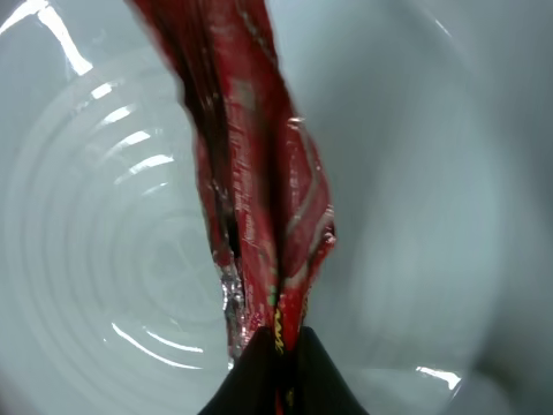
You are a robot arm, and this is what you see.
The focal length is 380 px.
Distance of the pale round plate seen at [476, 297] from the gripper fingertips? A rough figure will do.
5 centimeters.
